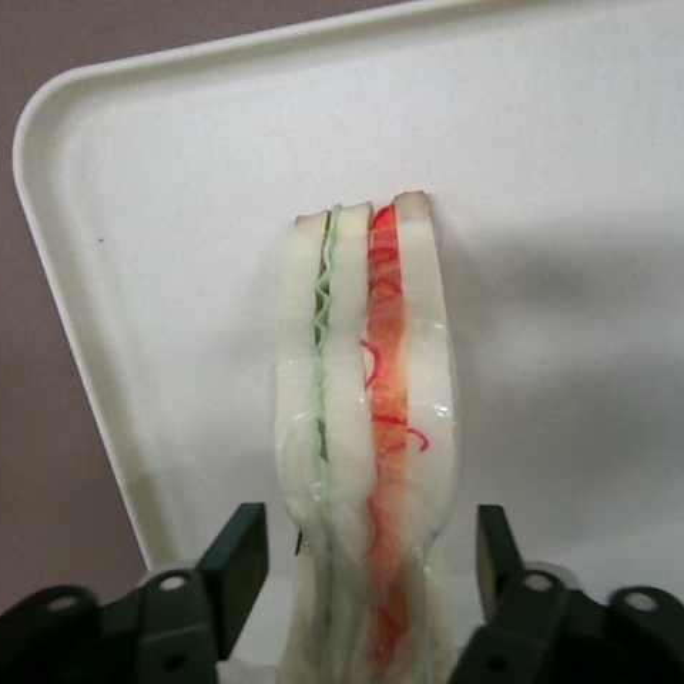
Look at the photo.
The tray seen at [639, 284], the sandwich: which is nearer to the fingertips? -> sandwich
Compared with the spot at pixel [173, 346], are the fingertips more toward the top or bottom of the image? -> bottom
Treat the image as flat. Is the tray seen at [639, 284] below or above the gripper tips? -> above
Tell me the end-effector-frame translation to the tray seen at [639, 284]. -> right 9.1 cm, up 6.9 cm, forward 4.2 cm
